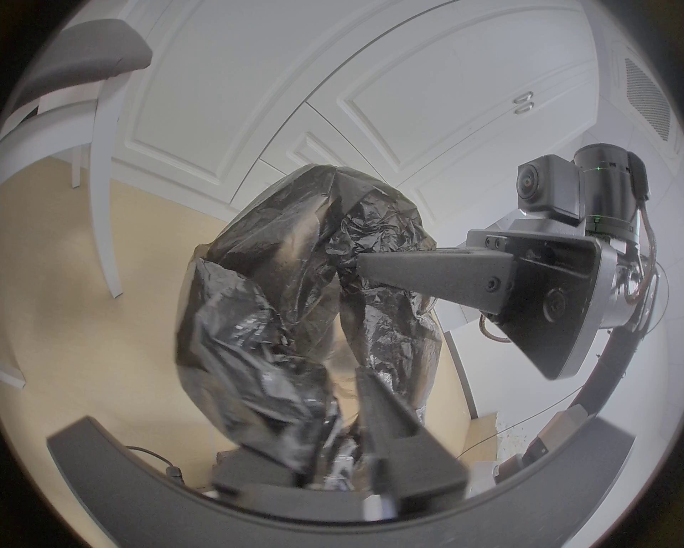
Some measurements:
- What is the range offset of the spot at (462, 137) behind the spot at (193, 162)?
- Looks like 9.3 cm.
- What's the z-distance of the spot at (445, 370) from the camera?
- Depth: 144.4 cm.
- Tell me the distance between the camera and the spot at (368, 146).
- 44.6 cm or so.
